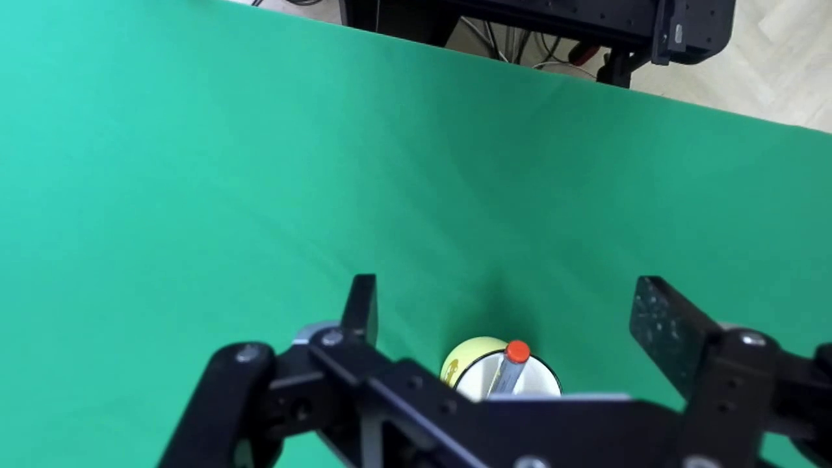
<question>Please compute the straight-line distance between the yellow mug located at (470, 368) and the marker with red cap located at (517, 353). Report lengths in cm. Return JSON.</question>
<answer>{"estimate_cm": 4.4}</answer>
